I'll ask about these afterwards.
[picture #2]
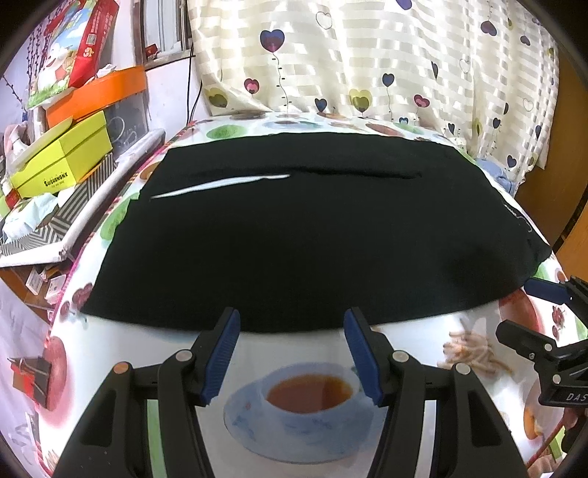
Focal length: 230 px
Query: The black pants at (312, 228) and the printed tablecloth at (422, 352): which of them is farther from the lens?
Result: black pants
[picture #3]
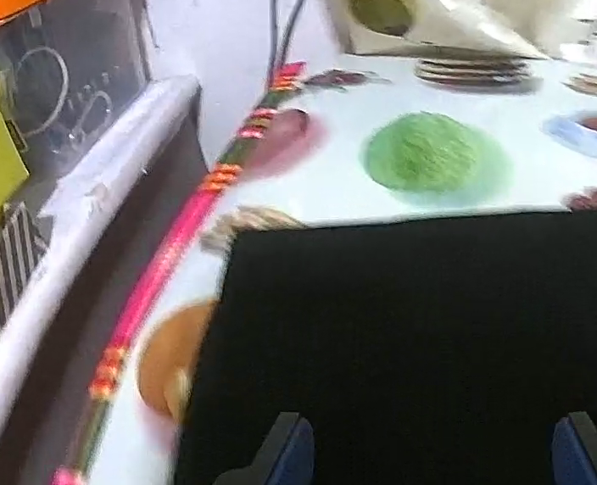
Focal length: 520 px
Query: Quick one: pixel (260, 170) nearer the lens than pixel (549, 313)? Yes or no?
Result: no
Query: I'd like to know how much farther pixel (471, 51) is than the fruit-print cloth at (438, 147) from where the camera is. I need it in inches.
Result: 3.2
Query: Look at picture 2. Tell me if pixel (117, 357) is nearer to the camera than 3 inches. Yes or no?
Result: no
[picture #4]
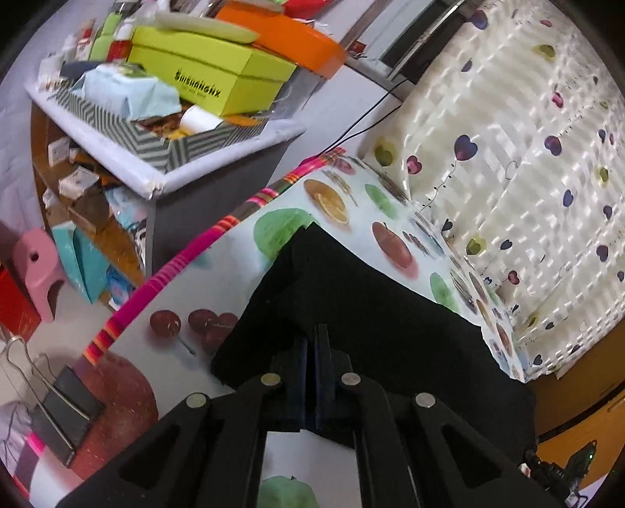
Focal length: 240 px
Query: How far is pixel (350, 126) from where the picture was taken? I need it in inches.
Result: 20.5
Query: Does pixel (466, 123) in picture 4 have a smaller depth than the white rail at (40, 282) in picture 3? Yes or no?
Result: no
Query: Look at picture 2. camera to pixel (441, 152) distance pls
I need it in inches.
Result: 14.2
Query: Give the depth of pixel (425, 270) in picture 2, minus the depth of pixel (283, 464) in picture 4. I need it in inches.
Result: 2.7
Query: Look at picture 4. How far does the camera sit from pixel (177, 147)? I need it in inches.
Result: 7.0
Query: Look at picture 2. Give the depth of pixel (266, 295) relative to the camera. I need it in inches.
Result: 6.2
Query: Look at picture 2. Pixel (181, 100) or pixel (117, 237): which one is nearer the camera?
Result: pixel (117, 237)
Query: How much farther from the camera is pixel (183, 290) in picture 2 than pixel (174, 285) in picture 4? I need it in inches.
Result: 0.9
